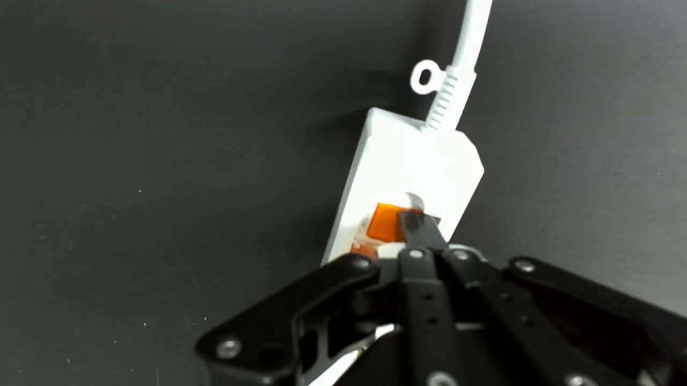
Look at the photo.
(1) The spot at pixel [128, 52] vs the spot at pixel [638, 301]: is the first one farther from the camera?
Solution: yes
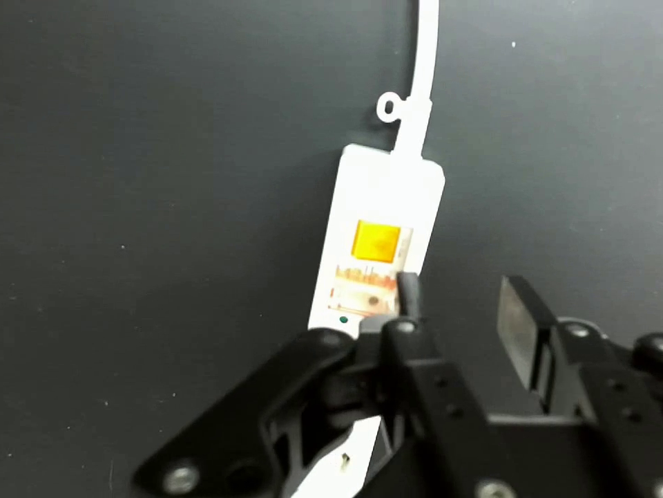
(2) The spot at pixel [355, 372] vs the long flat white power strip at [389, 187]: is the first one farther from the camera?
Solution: no
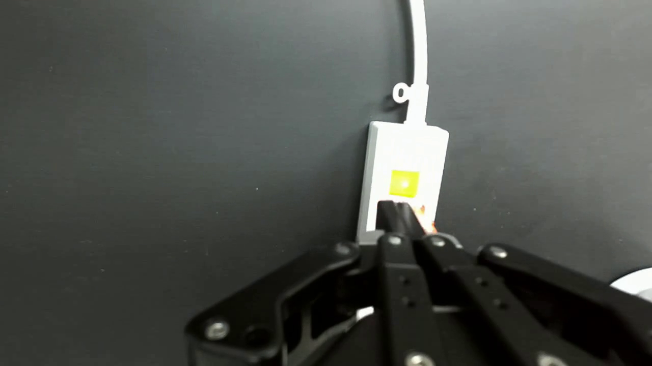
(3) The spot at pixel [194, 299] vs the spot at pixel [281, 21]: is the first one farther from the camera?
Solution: yes
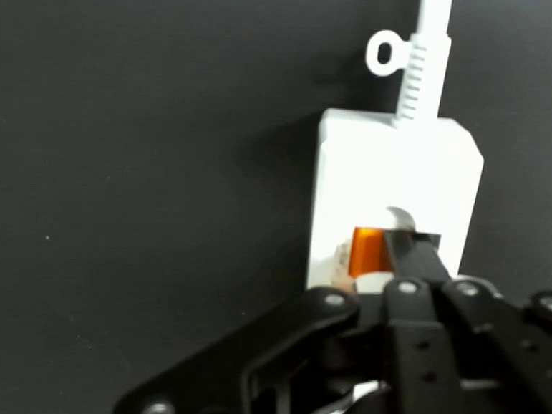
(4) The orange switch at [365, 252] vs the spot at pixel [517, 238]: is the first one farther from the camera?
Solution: no
